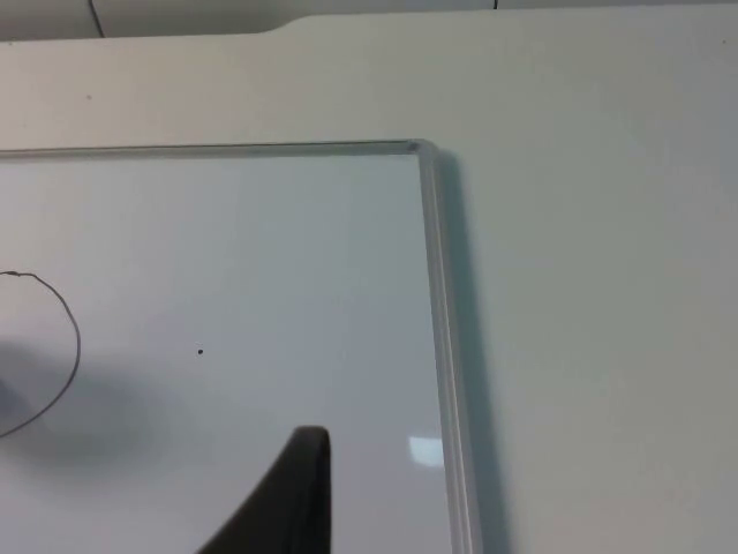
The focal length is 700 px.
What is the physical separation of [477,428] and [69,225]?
0.327 meters

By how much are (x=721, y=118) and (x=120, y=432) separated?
0.528 m

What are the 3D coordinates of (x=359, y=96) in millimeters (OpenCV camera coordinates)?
(-8, -179, 627)

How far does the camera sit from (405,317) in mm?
456

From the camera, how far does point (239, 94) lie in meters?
0.633

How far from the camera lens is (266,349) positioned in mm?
442

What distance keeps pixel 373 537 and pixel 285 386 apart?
0.106m

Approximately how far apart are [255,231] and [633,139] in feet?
1.042

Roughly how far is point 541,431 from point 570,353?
0.197 feet

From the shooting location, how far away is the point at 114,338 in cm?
44.9

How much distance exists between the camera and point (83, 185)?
0.546 m

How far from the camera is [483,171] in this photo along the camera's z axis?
557mm

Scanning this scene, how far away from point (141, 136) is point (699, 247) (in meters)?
0.445

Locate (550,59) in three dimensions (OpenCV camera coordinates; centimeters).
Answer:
(17.0, -22.1, 65.8)

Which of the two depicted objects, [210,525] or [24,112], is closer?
[210,525]

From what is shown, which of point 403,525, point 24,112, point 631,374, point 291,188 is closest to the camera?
point 403,525

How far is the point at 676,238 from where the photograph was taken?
50.4 cm

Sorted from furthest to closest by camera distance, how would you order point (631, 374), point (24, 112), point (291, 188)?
point (24, 112), point (291, 188), point (631, 374)

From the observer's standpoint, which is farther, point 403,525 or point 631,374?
point 631,374

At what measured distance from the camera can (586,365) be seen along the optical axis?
0.435 m

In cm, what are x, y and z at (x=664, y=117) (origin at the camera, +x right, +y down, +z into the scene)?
(25.0, -15.2, 59.7)

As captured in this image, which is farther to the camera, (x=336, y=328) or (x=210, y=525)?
(x=336, y=328)

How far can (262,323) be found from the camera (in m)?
0.455
